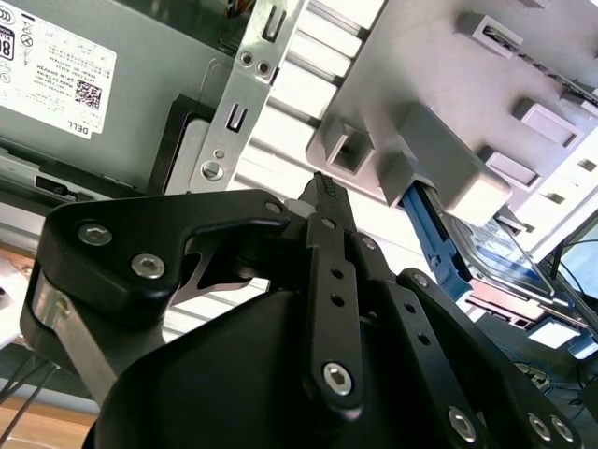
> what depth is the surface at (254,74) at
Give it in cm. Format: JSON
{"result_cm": 14.0}
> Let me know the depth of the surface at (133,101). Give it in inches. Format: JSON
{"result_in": 6.2}
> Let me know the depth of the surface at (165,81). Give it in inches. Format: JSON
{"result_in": 6.0}
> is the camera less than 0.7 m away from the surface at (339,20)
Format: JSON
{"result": true}
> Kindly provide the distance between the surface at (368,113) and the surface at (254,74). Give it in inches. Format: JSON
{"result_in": 7.7}
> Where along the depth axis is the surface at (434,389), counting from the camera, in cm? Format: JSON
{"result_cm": 6.9}
